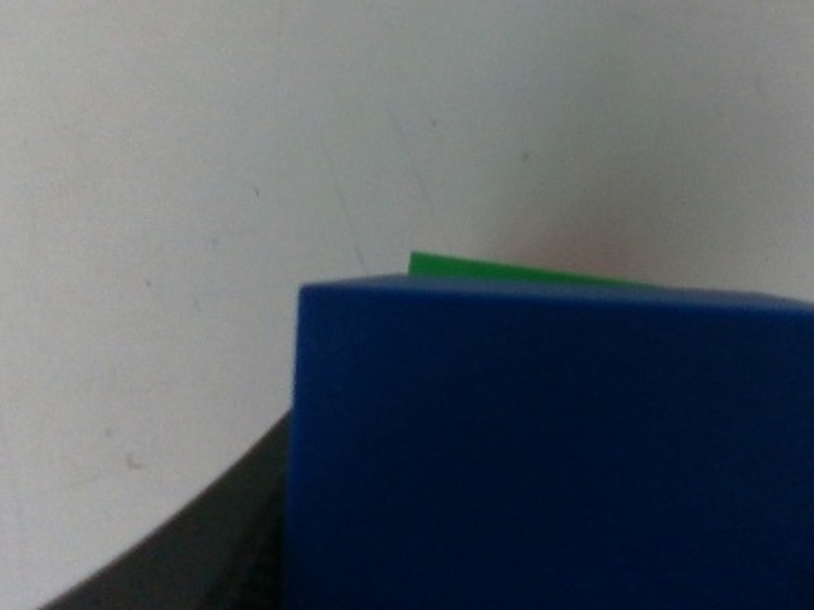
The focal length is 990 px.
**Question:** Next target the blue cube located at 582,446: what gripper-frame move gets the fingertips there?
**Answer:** It needs 0 cm to the right, 2 cm up and 2 cm back.

